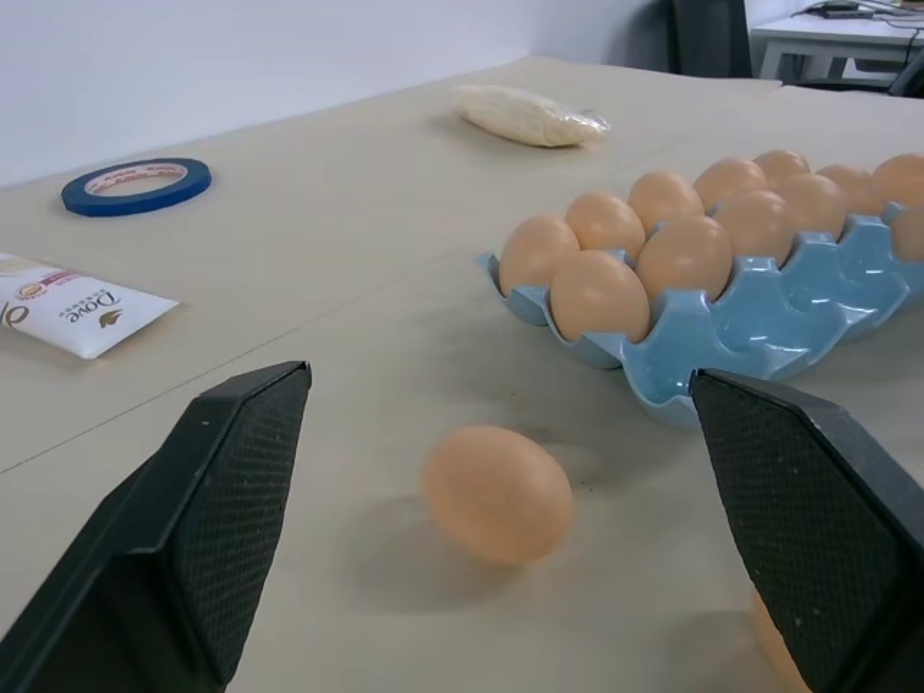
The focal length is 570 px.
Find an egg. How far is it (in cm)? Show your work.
Location: (498, 497)
Edge pixels: (426, 459), (569, 531)
Span in pixels = sqrt((569 - 426)^2 + (531 - 459)^2) = 160 px
Actual span ≈ 4.7 cm
Depth = focal length * actual span / span in pixels = 570 * 4.7 / 160 = 16.7 cm
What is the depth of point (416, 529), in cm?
18.7
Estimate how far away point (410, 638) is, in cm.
15.6
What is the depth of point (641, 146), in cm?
54.0
